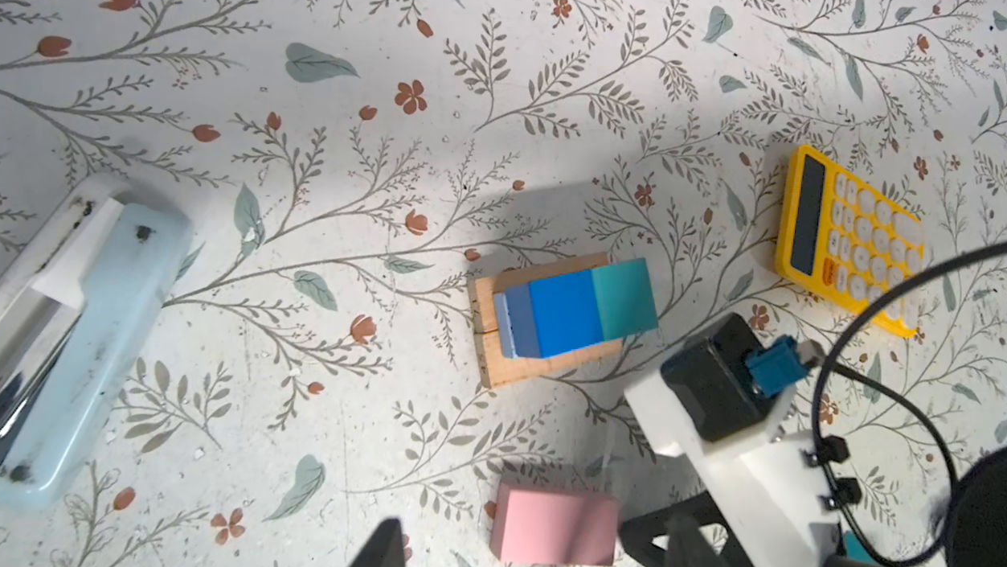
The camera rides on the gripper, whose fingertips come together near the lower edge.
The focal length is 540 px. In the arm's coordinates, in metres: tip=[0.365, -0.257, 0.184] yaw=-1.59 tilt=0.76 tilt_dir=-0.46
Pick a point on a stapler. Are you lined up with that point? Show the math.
Stapler: at (15, 388)
Going straight down, the gripper lands at: (387, 438)
Gap right in the image ≈ -0.126 m
Gap up in the image ≈ 0.025 m
Image right, in the arm's axes = (cos(yaw), sin(yaw)) = (cos(-1.59), sin(-1.59)) = (-0.019, -1.000)
Image up, in the arm's axes = (-sin(yaw), cos(yaw)) = (1.000, -0.019)
Move = gap right × image right + gap up × image up = -0.126 × (-0.019, -1.000) + 0.025 × (1.000, -0.019) = (0.027, 0.126) m
New position = tip + move = (0.365, -0.257) + (0.027, 0.126) = (0.392, -0.131) m
Distance to move = √(0.027² + 0.126²) = 0.129 m
Lined up (within 0.02 m)? 0.129 ≥ 0.02, so no
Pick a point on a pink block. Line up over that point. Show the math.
Pink block: at (551, 526)
Going straight down, the gripper lands at: (387, 438)
Gap right in the image ≈ 0.076 m
Gap up in the image ≈ -0.040 m
Image right, in the arm's axes = (cos(yaw), sin(yaw)) = (cos(-1.59), sin(-1.59)) = (-0.019, -1.000)
Image up, in the arm's axes = (-sin(yaw), cos(yaw)) = (1.000, -0.019)
Move = gap right × image right + gap up × image up = 0.076 × (-0.019, -1.000) + (-0.040) × (1.000, -0.019) = (-0.041, -0.075) m
New position = tip + move = (0.365, -0.257) + (-0.041, -0.075) = (0.324, -0.332) m
Distance to move = √((-0.041)² + (-0.075)²) = 0.085 m
Lined up to begin with (within 0.02 m)? 0.085 ≥ 0.02, so no
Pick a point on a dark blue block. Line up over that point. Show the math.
Dark blue block: at (567, 314)
Going straight down, the gripper lands at: (387, 438)
Gap right in the image ≈ 0.062 m
Gap up in the image ≈ 0.049 m
Image right, in the arm's axes = (cos(yaw), sin(yaw)) = (cos(-1.59), sin(-1.59)) = (-0.019, -1.000)
Image up, in the arm's axes = (-sin(yaw), cos(yaw)) = (1.000, -0.019)
Move = gap right × image right + gap up × image up = 0.062 × (-0.019, -1.000) + 0.049 × (1.000, -0.019) = (0.048, -0.063) m
New position = tip + move = (0.365, -0.257) + (0.048, -0.063) = (0.413, -0.320) m
Distance to move = √(0.048² + (-0.063)²) = 0.079 m
Lined up to begin with (within 0.02 m)? 0.079 ≥ 0.02, so no
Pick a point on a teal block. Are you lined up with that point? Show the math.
Teal block: at (626, 305)
Going straight down, the gripper lands at: (387, 438)
Gap right in the image ≈ 0.090 m
Gap up in the image ≈ 0.054 m
Image right, in the arm's axes = (cos(yaw), sin(yaw)) = (cos(-1.59), sin(-1.59)) = (-0.019, -1.000)
Image up, in the arm's axes = (-sin(yaw), cos(yaw)) = (1.000, -0.019)
Move = gap right × image right + gap up × image up = 0.090 × (-0.019, -1.000) + 0.054 × (1.000, -0.019) = (0.052, -0.091) m
New position = tip + move = (0.365, -0.257) + (0.052, -0.091) = (0.417, -0.348) m
Distance to move = √(0.052² + (-0.091)²) = 0.105 m
Lined up (within 0.02 m)? 0.105 ≥ 0.02, so no
